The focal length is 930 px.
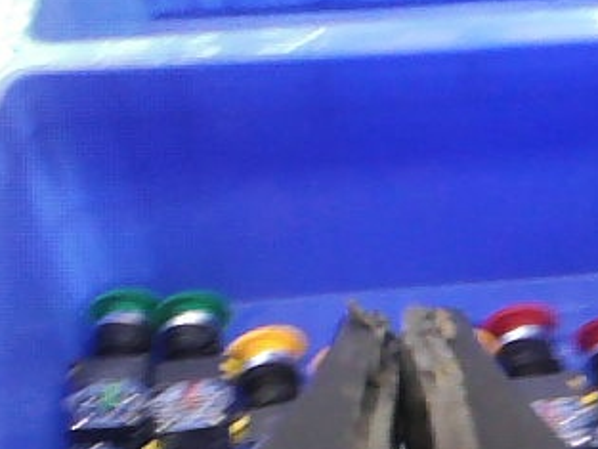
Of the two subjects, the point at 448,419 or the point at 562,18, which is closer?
the point at 448,419

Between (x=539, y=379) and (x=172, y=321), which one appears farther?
(x=172, y=321)

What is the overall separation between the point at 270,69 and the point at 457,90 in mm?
86

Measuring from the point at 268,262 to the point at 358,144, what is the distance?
0.293 feet

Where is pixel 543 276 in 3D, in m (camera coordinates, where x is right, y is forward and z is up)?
(0.135, 0.509, -0.029)

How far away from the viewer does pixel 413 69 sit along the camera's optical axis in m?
0.42

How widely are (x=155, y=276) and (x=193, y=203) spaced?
0.05m

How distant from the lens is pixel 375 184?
0.46 m

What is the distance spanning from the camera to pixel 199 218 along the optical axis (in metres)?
0.47

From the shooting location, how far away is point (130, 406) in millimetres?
440

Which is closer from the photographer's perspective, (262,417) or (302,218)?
(262,417)

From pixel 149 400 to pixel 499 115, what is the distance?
0.21m

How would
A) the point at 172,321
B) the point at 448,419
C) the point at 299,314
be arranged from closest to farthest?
the point at 448,419 → the point at 172,321 → the point at 299,314

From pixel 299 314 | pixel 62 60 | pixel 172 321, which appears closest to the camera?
pixel 62 60

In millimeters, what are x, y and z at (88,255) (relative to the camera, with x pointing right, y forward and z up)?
(-103, 480, -14)

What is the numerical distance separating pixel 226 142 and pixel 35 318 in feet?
0.37

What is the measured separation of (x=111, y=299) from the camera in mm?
481

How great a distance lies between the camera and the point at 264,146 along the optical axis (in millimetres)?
443

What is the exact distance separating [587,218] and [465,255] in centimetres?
6.7

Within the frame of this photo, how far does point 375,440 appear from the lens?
0.09 meters

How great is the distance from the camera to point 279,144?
1.452 feet

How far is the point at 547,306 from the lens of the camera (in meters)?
0.50

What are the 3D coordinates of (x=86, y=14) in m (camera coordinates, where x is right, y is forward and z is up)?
(-0.124, 0.560, 0.124)
